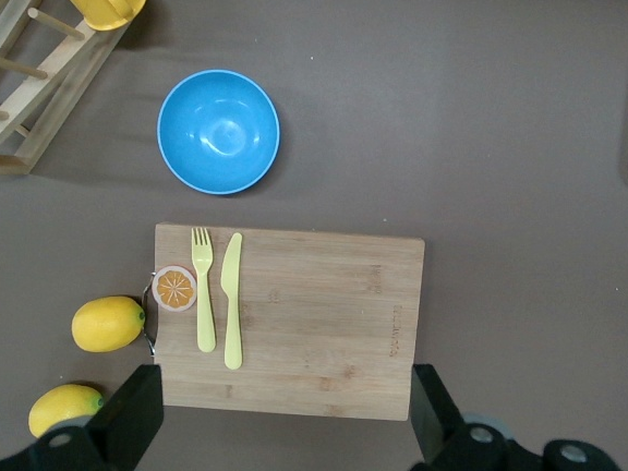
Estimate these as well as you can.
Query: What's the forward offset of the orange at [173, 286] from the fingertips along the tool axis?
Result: 0.355 m
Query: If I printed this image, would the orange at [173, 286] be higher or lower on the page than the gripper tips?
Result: higher
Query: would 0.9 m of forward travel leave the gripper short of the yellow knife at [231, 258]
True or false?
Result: false
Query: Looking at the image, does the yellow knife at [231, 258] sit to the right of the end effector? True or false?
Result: false
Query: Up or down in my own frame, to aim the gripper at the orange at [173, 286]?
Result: down
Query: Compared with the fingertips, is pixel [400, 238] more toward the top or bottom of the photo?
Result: top
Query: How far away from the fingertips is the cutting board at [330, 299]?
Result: 0.364 m
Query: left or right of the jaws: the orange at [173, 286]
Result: left
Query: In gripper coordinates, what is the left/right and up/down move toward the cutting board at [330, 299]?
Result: right: 0.030 m, down: 0.075 m
